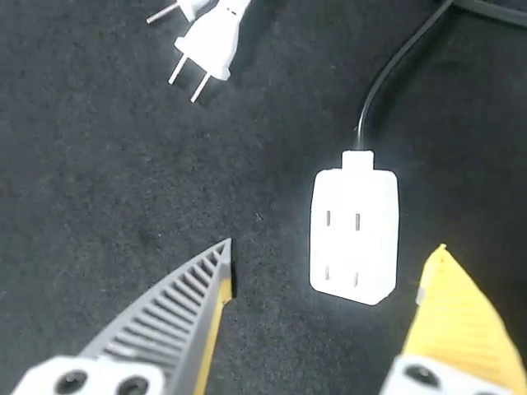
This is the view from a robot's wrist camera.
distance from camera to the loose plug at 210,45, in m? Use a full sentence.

In this image, the depth of the loose plug at 210,45 is roughly 0.150 m.

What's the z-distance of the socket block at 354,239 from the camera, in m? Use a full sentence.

By my estimate, the socket block at 354,239 is 0.143 m from the camera.

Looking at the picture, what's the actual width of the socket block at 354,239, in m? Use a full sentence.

A gripper closing on the socket block at 354,239 needs an opening of about 0.033 m.

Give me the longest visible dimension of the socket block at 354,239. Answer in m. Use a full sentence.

Physically, the socket block at 354,239 is about 0.058 m in length.

